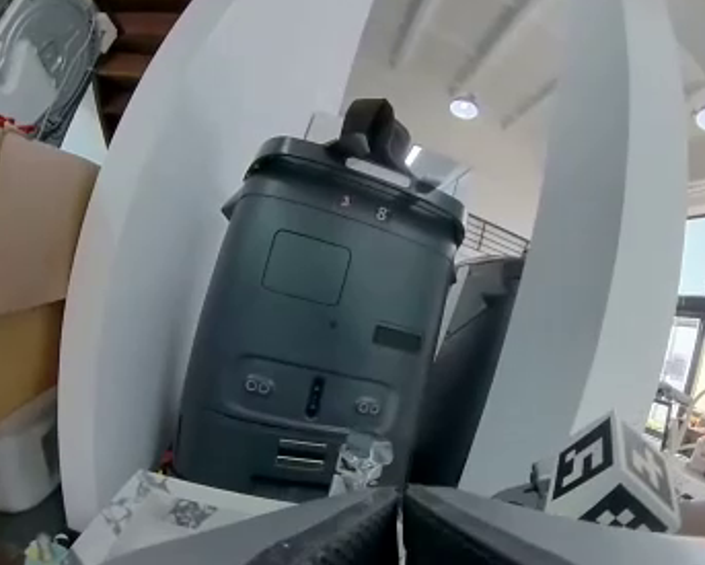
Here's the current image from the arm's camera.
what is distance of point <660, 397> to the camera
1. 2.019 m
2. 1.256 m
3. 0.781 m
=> 1
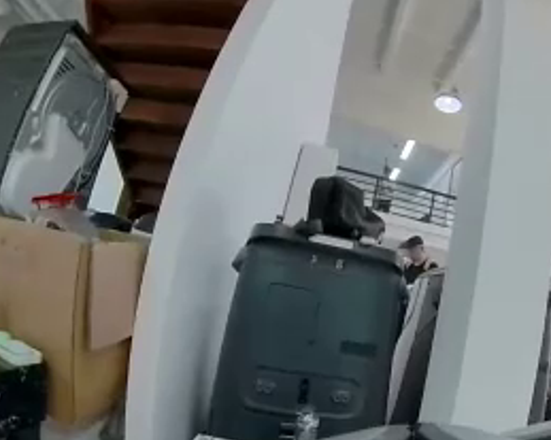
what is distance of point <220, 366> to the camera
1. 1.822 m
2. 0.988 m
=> 2
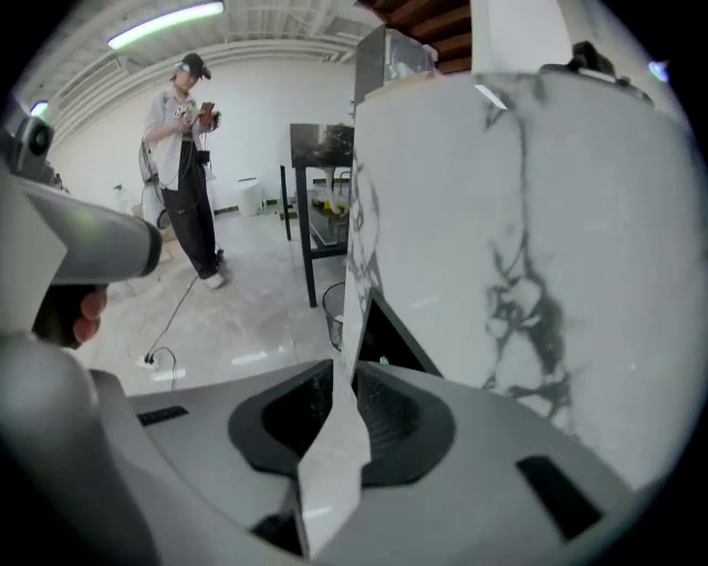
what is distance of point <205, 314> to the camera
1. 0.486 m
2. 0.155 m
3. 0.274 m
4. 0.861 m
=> 4
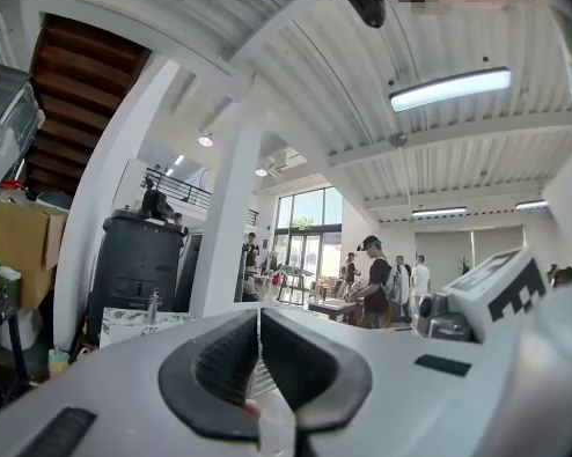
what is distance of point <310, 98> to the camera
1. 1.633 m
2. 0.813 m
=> 1
